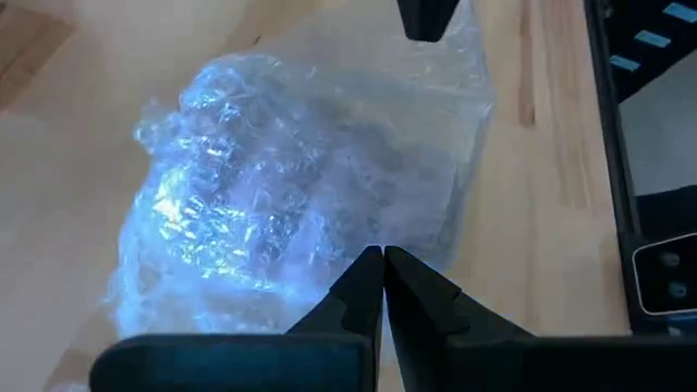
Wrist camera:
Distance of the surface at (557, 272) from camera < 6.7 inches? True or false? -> False.
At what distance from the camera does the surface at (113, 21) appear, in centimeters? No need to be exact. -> 23 centimeters.
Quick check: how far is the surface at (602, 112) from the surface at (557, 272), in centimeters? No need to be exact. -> That's roughly 17 centimeters.
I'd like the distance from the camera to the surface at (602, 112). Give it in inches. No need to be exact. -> Roughly 12 inches.
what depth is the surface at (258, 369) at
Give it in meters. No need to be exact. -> Approximately 0.03 meters.
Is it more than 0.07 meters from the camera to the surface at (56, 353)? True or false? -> True.
